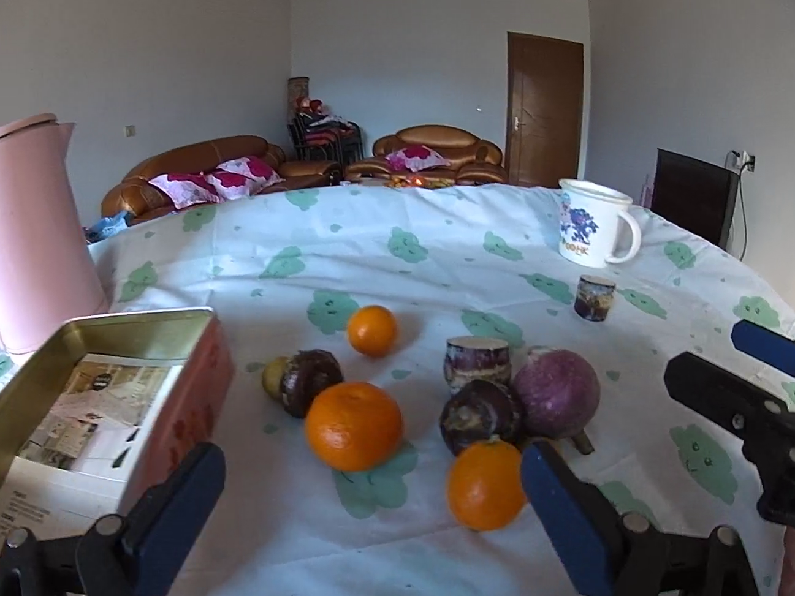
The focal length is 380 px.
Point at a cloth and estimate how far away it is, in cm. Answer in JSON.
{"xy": [322, 594], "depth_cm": 12.4}
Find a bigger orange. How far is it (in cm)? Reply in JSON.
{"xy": [353, 425], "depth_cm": 16.4}
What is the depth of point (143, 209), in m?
1.975
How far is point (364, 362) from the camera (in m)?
0.252
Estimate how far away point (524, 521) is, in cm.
14.9
